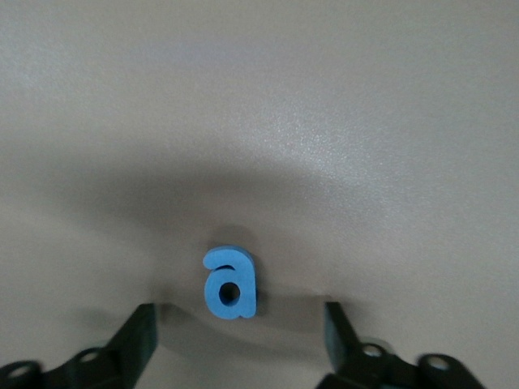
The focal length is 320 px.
fingertip distance (the blue letter) (cm) = 4.0
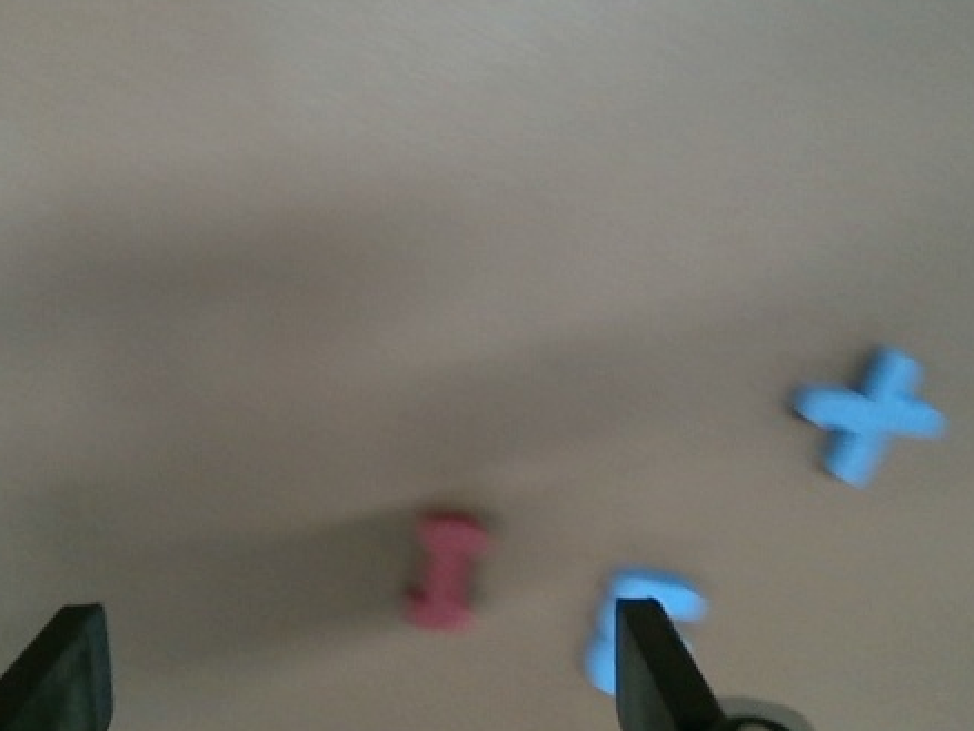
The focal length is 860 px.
fingertip distance (the blue plus near column 863, row 418) (cm) = 14.8
